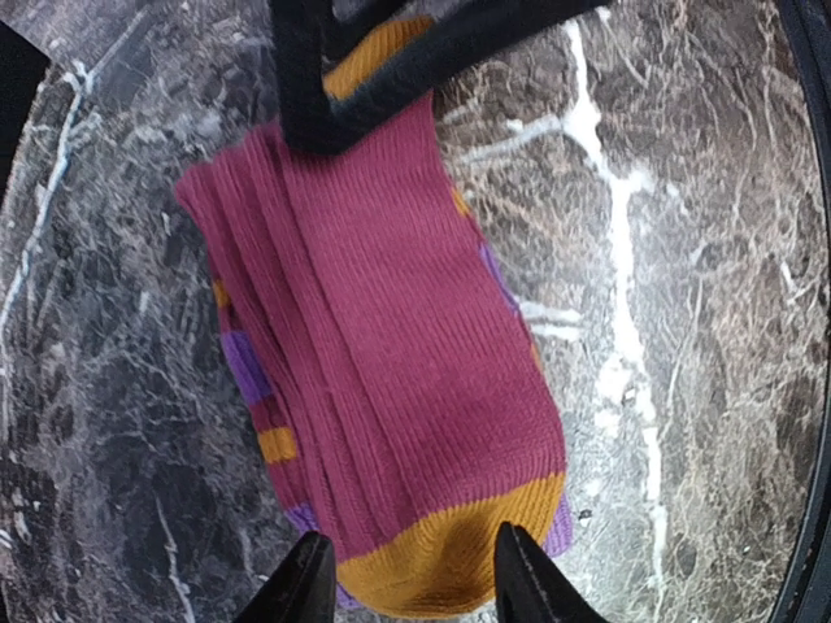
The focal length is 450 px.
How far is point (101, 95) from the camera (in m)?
0.15
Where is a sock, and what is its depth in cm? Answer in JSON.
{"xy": [365, 525], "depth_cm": 11.1}
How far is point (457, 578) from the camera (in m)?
0.10
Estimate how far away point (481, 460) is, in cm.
10.8
